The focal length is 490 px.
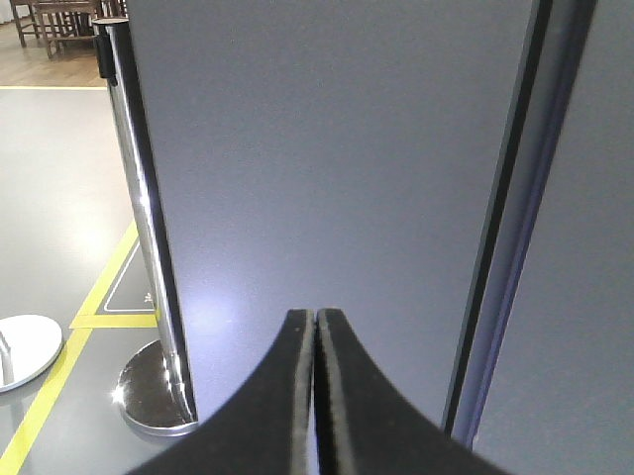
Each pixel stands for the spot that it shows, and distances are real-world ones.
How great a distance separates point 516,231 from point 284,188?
0.284 m

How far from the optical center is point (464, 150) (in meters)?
0.507

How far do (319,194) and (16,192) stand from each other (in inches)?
84.36

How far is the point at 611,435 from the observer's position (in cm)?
74.7

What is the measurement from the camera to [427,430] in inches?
2.75

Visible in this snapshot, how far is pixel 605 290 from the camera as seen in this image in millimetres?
598

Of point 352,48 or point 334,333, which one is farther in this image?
point 352,48

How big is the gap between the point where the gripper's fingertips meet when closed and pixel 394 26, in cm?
39.2

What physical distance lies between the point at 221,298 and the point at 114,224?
150.2 cm

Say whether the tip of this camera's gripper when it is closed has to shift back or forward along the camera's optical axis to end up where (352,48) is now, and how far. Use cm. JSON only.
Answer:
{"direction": "forward", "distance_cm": 33.3}

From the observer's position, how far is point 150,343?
133.1 centimetres

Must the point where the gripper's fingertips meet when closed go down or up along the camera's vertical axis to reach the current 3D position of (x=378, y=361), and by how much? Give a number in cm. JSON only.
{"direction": "down", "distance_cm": 15.9}

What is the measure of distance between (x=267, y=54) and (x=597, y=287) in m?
0.474

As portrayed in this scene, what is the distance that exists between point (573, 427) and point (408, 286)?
14.98 inches

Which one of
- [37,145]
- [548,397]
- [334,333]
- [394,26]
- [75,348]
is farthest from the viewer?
[37,145]

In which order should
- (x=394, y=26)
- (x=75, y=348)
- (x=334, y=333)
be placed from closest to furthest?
(x=334, y=333), (x=394, y=26), (x=75, y=348)

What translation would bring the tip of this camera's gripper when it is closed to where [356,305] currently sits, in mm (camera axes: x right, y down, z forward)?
(52, 74, 492)

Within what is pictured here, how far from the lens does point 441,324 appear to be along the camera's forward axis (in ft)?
2.066

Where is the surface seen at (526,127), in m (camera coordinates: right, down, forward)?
(0.230, -0.104, 0.532)

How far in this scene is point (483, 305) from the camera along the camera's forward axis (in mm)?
663

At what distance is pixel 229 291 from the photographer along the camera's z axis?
0.599m

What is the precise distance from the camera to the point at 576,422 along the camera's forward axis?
72.8 cm

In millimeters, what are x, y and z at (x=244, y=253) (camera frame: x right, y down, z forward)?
(-82, 36, 571)

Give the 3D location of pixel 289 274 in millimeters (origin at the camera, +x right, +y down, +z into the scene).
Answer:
(-30, 63, 587)

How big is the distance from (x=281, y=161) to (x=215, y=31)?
0.140 m

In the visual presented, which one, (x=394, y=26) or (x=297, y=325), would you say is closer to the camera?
(x=297, y=325)

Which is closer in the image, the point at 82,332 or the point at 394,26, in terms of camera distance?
the point at 394,26
